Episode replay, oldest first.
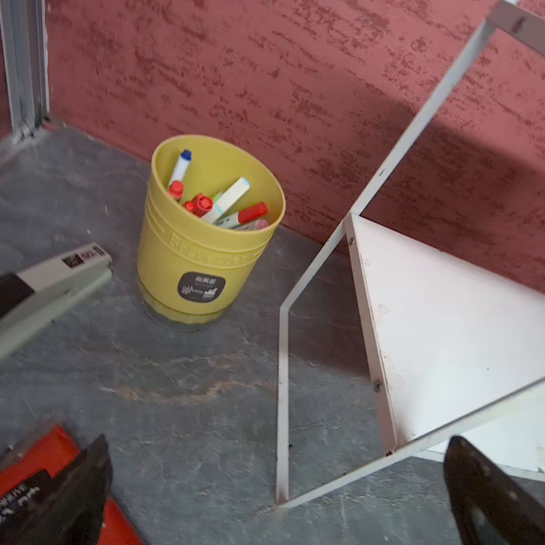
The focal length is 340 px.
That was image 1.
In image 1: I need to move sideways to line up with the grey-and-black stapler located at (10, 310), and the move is 8.0 inches to the left.
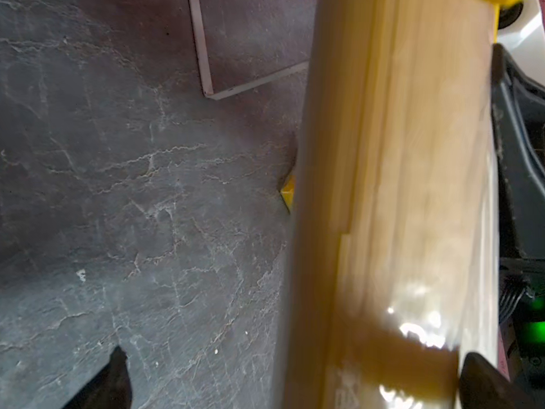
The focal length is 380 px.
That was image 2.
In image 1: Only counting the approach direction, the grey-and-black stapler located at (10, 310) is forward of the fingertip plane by 5.9 inches.
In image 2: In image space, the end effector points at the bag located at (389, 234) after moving up.
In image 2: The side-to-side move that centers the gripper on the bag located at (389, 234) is 0.8 inches to the right.
